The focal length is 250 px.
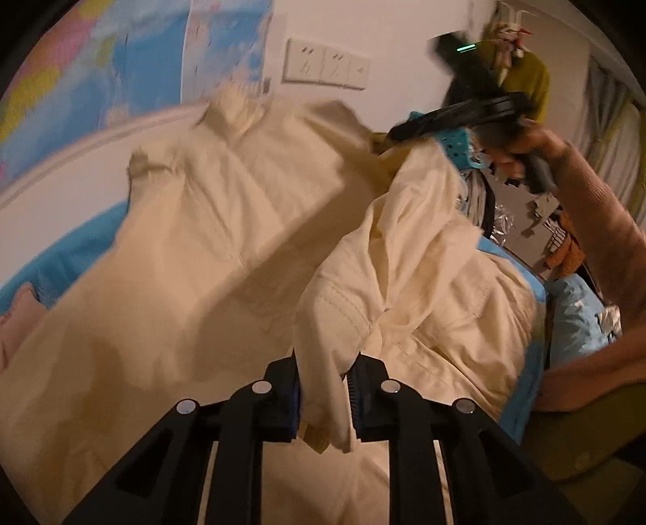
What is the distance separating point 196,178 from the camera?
0.717ft

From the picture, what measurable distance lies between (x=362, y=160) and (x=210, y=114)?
7.81 inches

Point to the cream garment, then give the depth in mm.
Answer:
(202,242), 203 mm

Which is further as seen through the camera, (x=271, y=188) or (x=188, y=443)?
(x=271, y=188)

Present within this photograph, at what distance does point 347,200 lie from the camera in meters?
0.252

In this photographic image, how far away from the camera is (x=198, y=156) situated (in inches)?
8.86

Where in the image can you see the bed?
(61, 250)

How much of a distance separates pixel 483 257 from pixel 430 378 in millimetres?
162

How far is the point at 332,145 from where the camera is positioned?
0.257 metres

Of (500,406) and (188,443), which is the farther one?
(500,406)

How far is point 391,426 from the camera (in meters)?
0.063

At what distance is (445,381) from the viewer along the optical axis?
18.3 centimetres

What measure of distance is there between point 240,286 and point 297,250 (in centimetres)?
6.2

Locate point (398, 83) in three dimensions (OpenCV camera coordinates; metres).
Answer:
(0.208, -0.540, 0.531)

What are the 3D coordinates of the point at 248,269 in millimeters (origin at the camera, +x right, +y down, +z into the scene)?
(-68, -3, 213)

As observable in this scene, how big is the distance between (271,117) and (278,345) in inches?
9.87

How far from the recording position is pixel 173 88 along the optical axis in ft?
0.695

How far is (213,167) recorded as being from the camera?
0.734ft
